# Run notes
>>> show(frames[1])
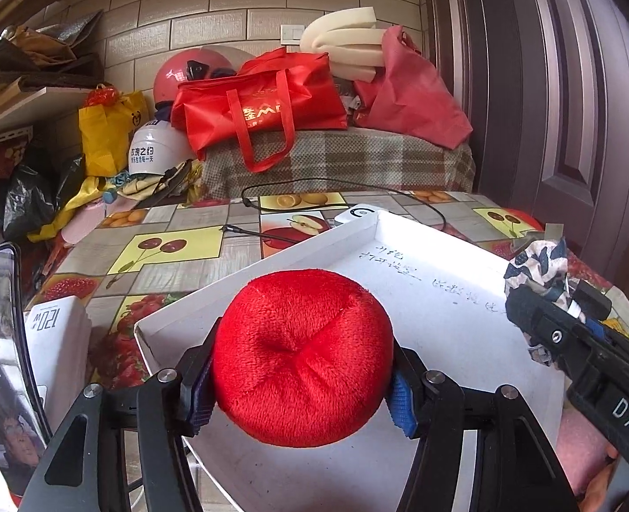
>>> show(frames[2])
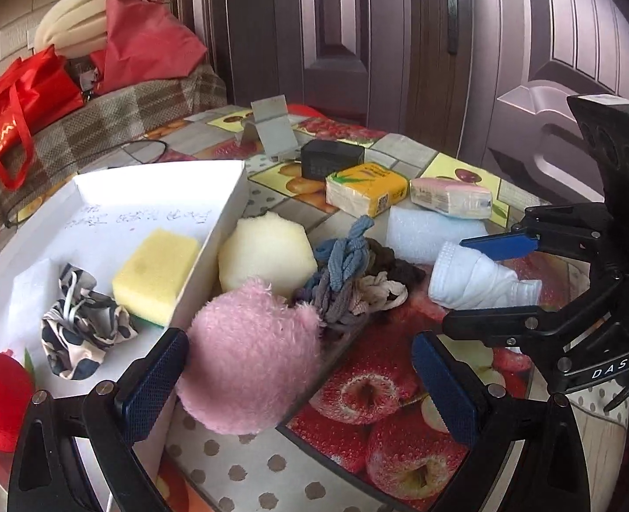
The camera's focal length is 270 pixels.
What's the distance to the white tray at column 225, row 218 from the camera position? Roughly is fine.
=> 18 cm.
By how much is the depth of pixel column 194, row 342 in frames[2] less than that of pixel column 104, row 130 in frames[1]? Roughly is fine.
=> 39 cm.
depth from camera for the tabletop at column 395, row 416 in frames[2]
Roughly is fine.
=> 12 cm.
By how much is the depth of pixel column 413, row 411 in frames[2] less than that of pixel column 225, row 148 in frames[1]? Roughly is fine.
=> 44 cm.
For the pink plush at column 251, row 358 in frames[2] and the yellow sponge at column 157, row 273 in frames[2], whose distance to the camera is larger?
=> The yellow sponge.
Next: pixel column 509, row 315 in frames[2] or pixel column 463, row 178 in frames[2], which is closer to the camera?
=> Pixel column 509, row 315 in frames[2].
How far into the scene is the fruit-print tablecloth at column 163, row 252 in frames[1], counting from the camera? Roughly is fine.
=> 32 cm.
